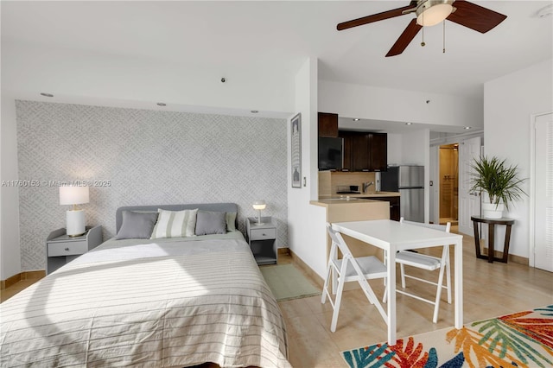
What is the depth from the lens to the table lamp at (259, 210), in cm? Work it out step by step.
Edges: (256, 201), (262, 225)
True size across the view ≈ 37.1 cm
Size in pixels = √((262 - 256)² + (225 - 201)²) = 25 px
Focal length ≈ 230 px
Distance = focal length · true size / size in pixels = 230 · 37.1 / 25 = 341.3 cm
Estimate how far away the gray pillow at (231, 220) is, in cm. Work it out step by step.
Edges: (231, 212), (231, 231)
True size across the view ≈ 29.8 cm
Size in pixels = 231 - 212 = 19 px
Distance = focal length · true size / size in pixels = 230 · 29.8 / 19 = 360.7 cm
